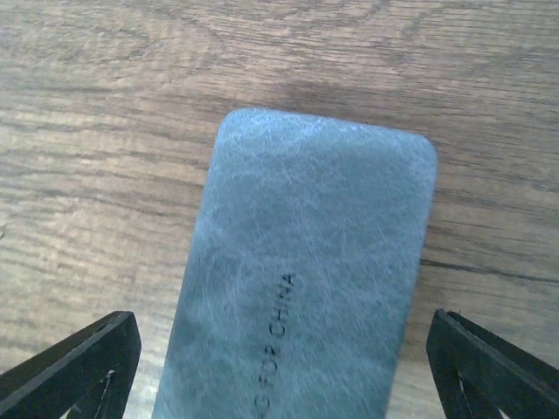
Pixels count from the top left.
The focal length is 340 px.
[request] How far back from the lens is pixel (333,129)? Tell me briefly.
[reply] The depth is 3.8 in.
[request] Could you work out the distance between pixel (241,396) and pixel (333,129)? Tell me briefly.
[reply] I get 3.2 in.
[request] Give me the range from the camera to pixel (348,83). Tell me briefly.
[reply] I'd say 5.2 in.
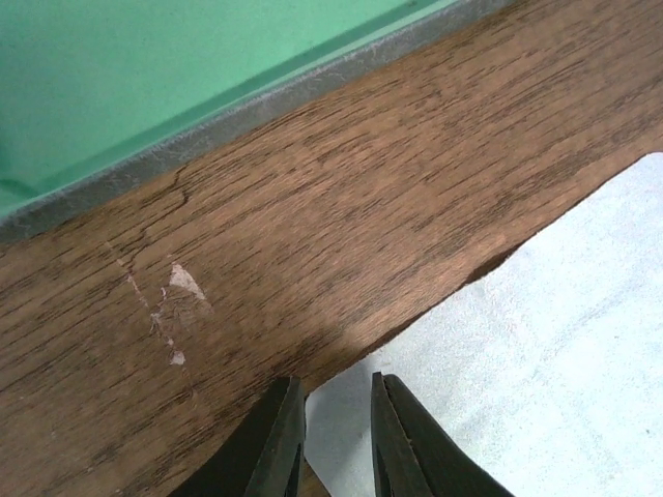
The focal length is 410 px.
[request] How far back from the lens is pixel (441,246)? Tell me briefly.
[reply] The depth is 4.2 in.
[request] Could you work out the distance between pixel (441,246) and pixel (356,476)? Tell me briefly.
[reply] I get 2.4 in.
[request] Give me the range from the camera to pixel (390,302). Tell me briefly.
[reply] I'd say 4.1 in.
